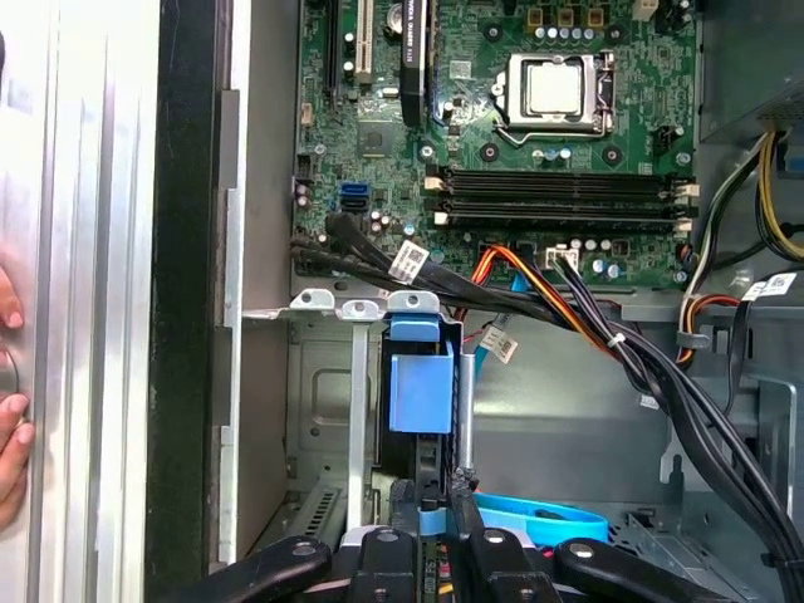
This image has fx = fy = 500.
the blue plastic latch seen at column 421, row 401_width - 2 cm
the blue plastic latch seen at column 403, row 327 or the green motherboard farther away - the green motherboard
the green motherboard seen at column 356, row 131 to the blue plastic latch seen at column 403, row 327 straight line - 19 cm
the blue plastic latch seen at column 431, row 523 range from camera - 16 cm
